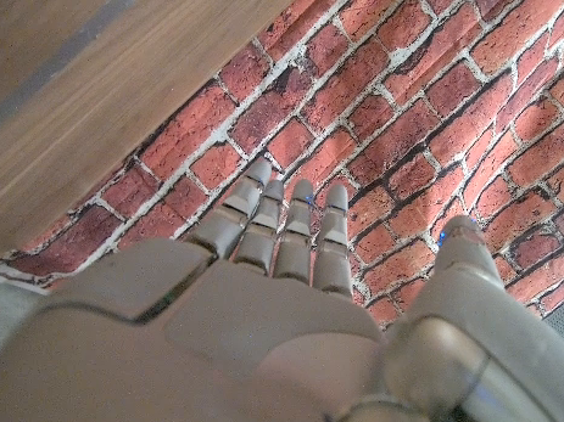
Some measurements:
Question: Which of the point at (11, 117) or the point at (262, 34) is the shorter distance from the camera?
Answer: Of the point at (11, 117) and the point at (262, 34), the camera is closer to the point at (11, 117).

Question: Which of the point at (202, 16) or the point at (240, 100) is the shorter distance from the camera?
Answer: Of the point at (202, 16) and the point at (240, 100), the camera is closer to the point at (202, 16).

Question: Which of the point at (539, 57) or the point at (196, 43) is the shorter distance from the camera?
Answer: Of the point at (539, 57) and the point at (196, 43), the camera is closer to the point at (196, 43).

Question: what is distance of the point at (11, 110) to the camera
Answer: In camera coordinates, the point at (11, 110) has a depth of 9.8 in.

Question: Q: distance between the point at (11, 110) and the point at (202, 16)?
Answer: Straight-line distance, the point at (11, 110) to the point at (202, 16): 7.8 in.

